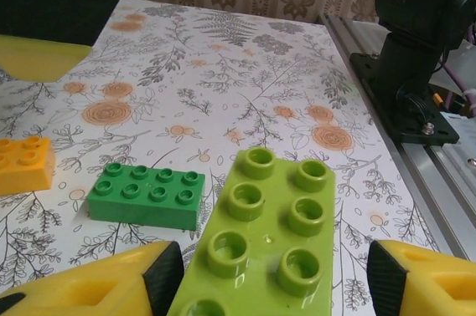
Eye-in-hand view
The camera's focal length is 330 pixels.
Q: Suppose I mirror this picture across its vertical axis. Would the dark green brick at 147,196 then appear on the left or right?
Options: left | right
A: right
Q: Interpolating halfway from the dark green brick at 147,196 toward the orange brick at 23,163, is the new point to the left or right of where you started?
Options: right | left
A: left
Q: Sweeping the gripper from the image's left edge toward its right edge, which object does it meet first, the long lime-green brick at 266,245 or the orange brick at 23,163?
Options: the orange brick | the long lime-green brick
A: the orange brick
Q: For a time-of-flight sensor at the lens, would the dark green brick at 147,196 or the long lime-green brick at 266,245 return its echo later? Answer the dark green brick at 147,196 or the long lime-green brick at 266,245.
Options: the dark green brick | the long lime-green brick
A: the dark green brick
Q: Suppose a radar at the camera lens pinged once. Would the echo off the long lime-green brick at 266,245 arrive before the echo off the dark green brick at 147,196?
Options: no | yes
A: yes
